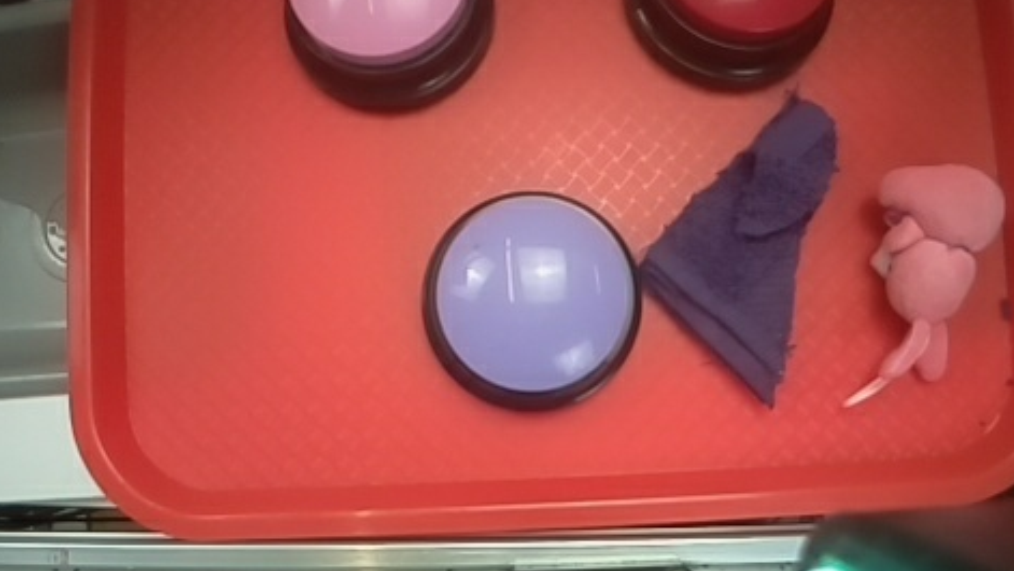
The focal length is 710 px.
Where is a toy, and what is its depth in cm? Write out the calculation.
Location: (933, 259)
Endpoints: (915, 369), (947, 165)
Apparent size = √((947 - 915)² + (369 - 165)²) = 206 px
True size ≈ 8.3 cm
Depth = focal length · true size / apparent size = 710 · 8.3 / 206 = 28.6 cm
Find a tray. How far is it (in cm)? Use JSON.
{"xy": [207, 429], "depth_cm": 29.2}
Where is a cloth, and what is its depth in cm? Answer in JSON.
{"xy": [754, 246], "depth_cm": 28.9}
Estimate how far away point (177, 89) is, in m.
0.298
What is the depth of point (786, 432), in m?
0.294
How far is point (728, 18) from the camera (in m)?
0.273
